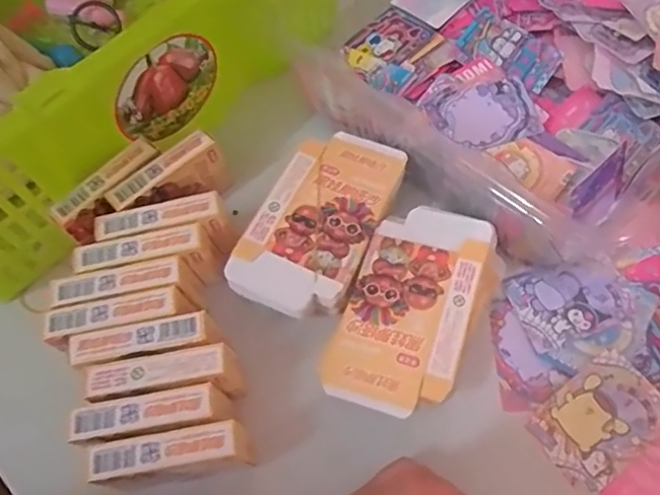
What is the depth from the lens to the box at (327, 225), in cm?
44.9
